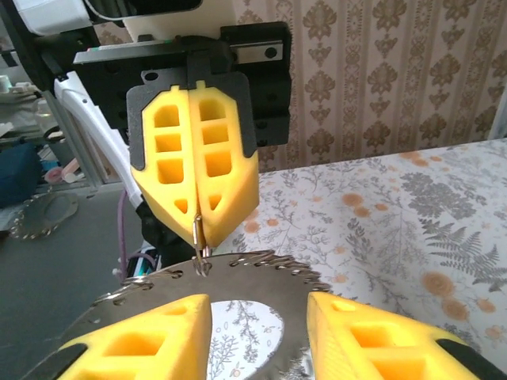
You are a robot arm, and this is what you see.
How big is the sideways gap from the hand to the notched metal disc at column 238, row 273, and which way?
Answer: left 0.008 meters
How far from the camera would you say the notched metal disc at column 238, row 273 is?
Answer: approx. 0.125 meters
